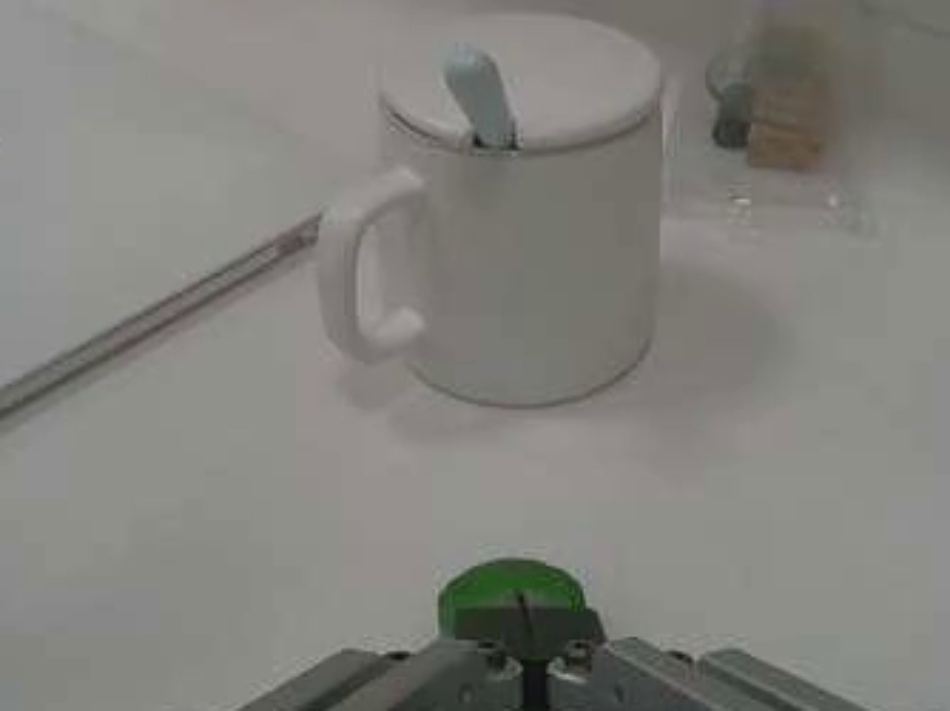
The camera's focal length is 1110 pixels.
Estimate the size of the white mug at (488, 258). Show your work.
Actual size ≈ 12.3 cm
Endpoints: (483, 401), (497, 15)
Apparent size = √((497 - 483)² + (401 - 15)²) = 386 px
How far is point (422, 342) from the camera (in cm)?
35.5
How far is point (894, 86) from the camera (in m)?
0.521
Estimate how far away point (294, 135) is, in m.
0.478
